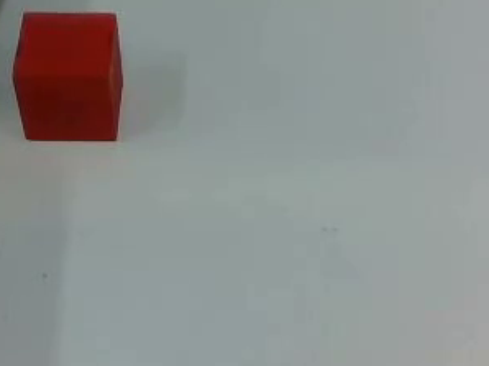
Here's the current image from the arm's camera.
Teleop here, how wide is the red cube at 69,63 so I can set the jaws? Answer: Approximately 5.7 centimeters.
